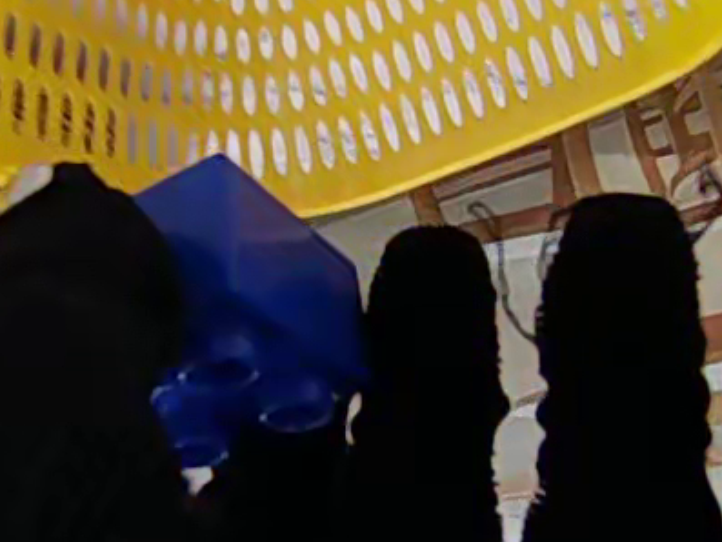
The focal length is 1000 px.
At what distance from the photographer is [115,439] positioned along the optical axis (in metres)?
0.07

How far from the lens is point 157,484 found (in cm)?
7.4

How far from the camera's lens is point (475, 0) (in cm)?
26.1

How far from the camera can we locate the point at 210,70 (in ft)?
0.91

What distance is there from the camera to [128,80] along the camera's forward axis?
0.26m

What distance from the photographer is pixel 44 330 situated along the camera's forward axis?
8.1 centimetres
